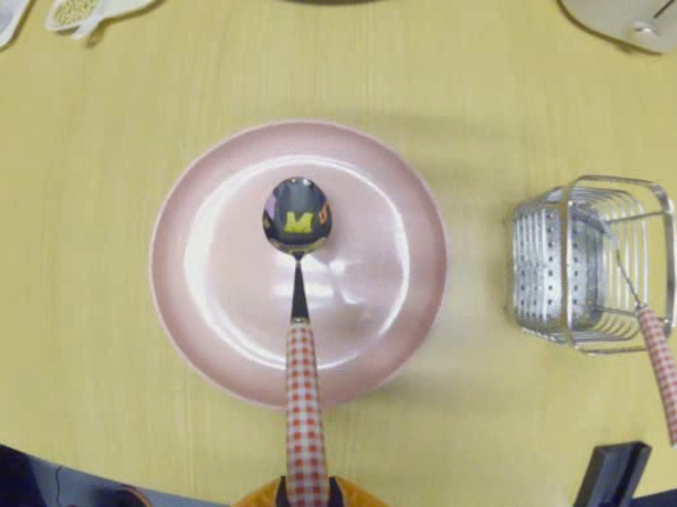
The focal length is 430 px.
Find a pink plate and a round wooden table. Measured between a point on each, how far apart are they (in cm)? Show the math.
Pink plate: pixel (208, 333), depth ~ 29.3 cm
Round wooden table: pixel (38, 216), depth ~ 30.8 cm
Offset across the image ~ 20.8 cm
Depth offset = 30.8 - 29.3 = 1.5 cm
Distance = sqrt(offset across the image**2 + depth offset**2) = sqrt(20.8**2 + 1.5**2) = 20.9 cm
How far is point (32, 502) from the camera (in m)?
1.266
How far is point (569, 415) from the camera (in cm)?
28.2
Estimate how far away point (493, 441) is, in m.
0.290
